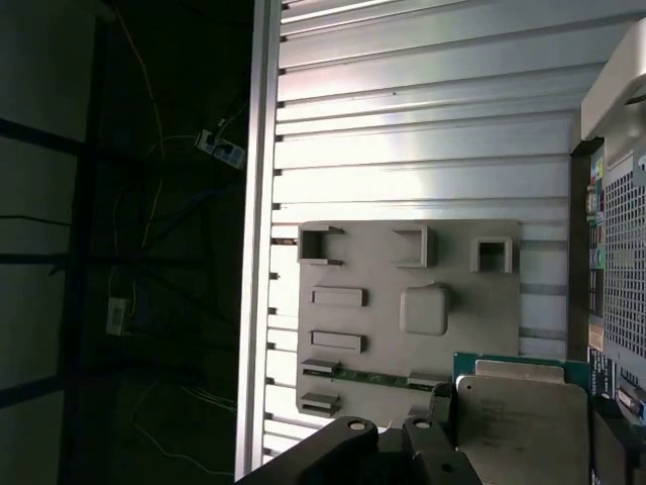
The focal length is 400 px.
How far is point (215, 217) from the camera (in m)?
1.387
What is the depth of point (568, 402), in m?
0.146
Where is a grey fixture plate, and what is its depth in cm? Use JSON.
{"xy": [404, 302], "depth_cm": 24.8}
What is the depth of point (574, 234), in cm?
30.6
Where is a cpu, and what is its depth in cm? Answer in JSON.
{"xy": [520, 408], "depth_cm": 15.0}
